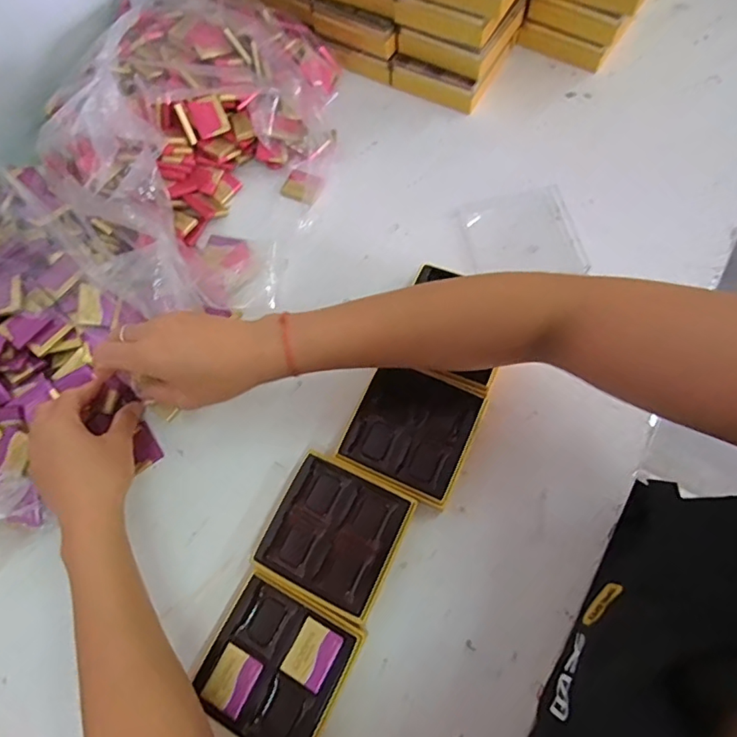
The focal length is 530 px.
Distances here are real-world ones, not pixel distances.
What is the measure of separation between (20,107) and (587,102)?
605mm

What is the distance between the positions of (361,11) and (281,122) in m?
0.152

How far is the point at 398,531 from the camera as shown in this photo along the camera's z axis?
412 millimetres

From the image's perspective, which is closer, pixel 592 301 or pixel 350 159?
pixel 592 301

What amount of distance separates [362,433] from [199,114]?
0.384 meters

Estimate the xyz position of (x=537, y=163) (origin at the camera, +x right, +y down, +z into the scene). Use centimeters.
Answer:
(17.5, -21.3, 54.9)

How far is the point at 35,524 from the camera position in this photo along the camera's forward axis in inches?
17.23

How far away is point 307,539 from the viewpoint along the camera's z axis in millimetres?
412

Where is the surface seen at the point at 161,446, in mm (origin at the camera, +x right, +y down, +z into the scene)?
(-184, 69, 469)

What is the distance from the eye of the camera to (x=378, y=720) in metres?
0.385

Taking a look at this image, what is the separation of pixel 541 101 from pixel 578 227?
0.561 feet

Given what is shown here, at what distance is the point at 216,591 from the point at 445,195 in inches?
16.82

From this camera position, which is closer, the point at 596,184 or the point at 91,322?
the point at 91,322

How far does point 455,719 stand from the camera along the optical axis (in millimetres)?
379

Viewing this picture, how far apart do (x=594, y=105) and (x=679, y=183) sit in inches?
5.25

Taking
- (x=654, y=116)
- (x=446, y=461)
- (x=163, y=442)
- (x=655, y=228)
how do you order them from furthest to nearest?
(x=654, y=116) → (x=655, y=228) → (x=163, y=442) → (x=446, y=461)

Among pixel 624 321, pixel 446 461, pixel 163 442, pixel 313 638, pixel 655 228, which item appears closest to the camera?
pixel 624 321

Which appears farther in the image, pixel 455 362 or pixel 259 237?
pixel 259 237

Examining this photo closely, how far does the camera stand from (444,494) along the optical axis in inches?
16.29

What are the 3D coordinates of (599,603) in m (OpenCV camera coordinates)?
(0.152, 0.155, 0.348)

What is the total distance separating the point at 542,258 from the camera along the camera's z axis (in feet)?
1.699

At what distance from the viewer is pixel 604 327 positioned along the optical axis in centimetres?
34.4

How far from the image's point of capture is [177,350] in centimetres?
38.0
